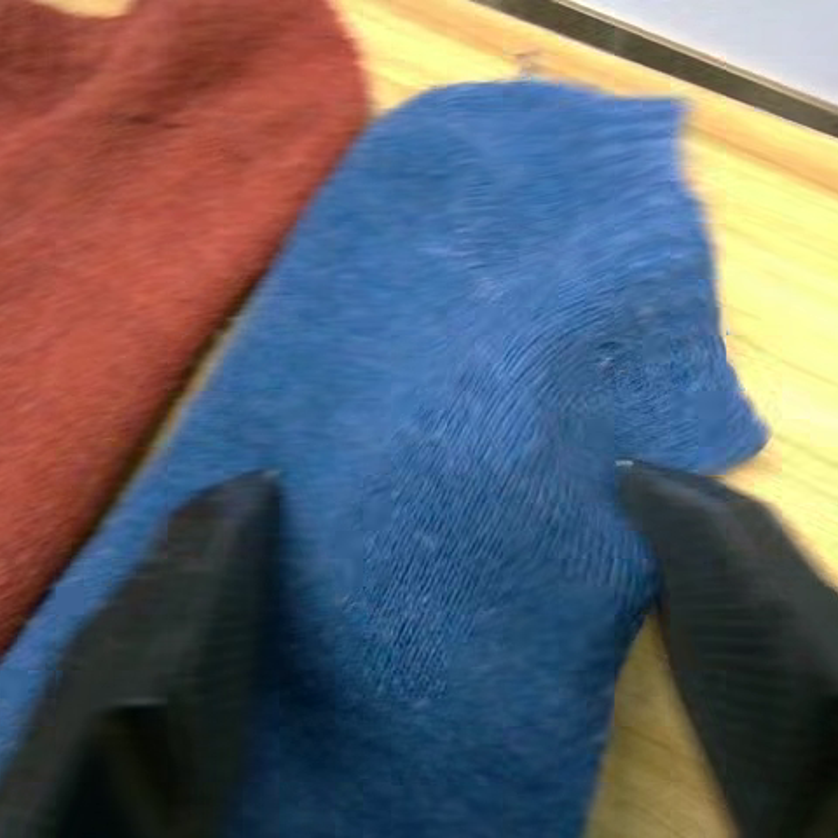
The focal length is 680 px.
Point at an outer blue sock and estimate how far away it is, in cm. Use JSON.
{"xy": [482, 322], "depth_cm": 10.3}
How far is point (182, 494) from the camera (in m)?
0.097
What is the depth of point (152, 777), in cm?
6.0
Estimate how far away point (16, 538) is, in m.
0.092
